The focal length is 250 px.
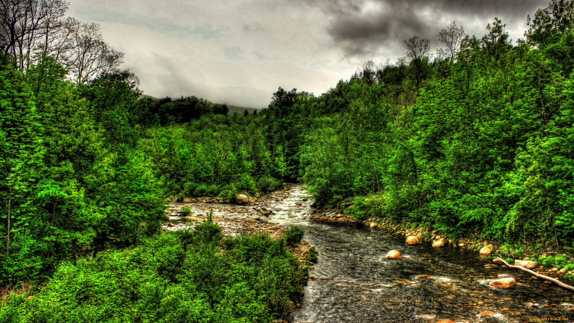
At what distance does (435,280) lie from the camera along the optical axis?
11430 mm

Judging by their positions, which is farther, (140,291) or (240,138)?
(240,138)

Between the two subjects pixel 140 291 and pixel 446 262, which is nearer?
pixel 140 291

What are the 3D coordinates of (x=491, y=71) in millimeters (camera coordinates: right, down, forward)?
(16441, -7207, 20062)

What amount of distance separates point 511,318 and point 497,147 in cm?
1099

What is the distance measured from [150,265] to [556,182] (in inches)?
714

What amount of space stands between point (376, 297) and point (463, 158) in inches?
481

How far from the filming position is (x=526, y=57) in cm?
1727

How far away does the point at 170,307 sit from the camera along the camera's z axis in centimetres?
641

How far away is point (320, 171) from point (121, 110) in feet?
71.3

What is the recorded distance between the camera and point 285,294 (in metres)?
9.40

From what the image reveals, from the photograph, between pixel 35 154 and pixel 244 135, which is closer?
pixel 35 154

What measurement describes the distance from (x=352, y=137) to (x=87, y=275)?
30.7m

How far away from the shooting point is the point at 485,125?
624 inches

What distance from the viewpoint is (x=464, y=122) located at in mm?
18203

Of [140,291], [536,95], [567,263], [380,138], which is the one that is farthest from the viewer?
[380,138]

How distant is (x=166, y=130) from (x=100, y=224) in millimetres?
61487

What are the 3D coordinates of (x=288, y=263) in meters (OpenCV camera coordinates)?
(0.09, 4.65, 11.39)

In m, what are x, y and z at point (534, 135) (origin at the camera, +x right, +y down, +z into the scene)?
(13.76, -1.47, 13.91)

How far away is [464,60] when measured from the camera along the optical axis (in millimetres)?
21906

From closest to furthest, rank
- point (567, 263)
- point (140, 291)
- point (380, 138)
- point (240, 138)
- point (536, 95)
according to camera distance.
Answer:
point (140, 291) < point (567, 263) < point (536, 95) < point (380, 138) < point (240, 138)

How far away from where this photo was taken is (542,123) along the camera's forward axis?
13961 millimetres

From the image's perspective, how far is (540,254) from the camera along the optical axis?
40.9 feet
